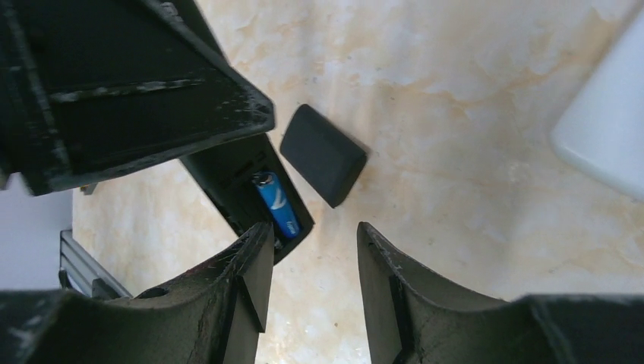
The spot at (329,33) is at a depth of 0.203m.
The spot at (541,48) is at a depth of 0.134m.
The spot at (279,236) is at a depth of 0.173m.
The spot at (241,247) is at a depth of 0.109m.
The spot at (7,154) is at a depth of 0.076m.
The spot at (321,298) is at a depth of 0.214m.
